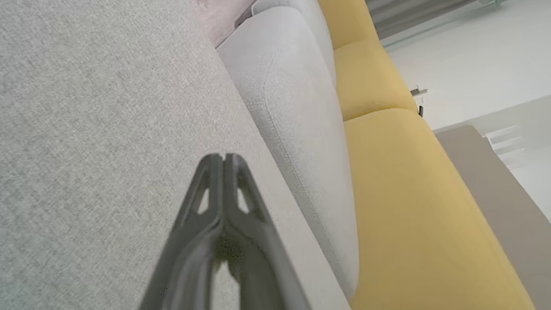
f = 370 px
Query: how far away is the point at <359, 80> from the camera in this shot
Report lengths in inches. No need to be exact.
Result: 81 in, roughly.
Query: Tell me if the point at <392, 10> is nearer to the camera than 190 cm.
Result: No.
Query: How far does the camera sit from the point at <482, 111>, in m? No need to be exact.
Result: The point at <482, 111> sits about 1.97 m away.
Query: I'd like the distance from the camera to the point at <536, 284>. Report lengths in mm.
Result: Depth: 1156 mm.
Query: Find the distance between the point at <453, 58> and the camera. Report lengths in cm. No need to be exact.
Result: Estimated at 264 cm.
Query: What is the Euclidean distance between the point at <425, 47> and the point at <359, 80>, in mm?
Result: That's roughly 1255 mm.
